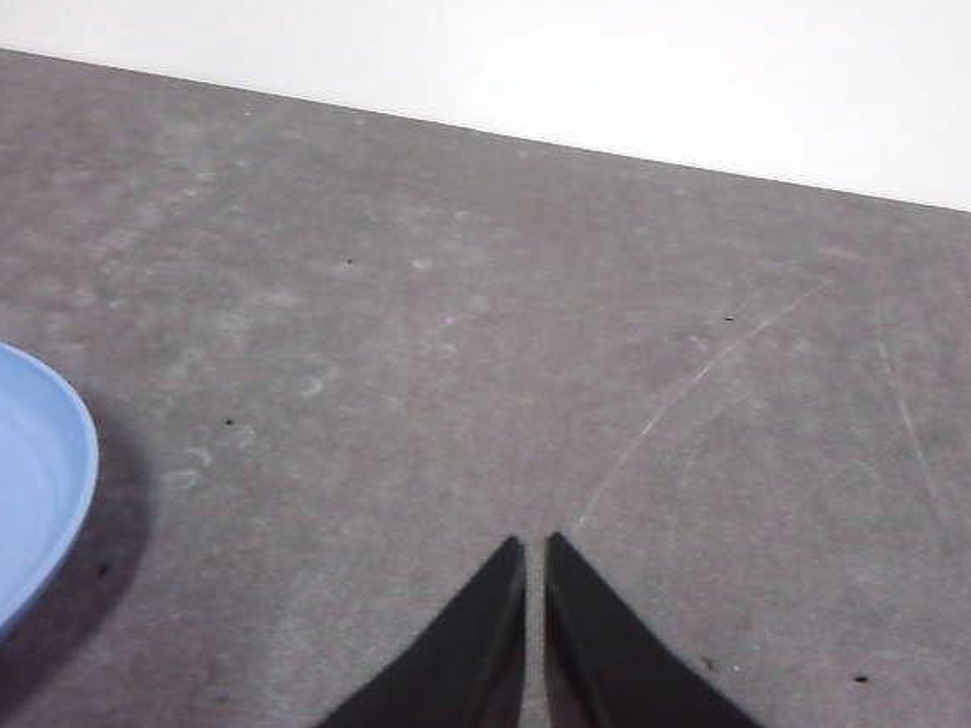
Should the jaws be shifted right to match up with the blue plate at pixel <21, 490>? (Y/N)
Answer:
N
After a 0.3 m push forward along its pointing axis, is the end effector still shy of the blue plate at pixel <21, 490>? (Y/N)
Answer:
N
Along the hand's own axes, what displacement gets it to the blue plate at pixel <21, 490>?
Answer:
left by 0.171 m, down by 0.058 m, forward by 0.124 m
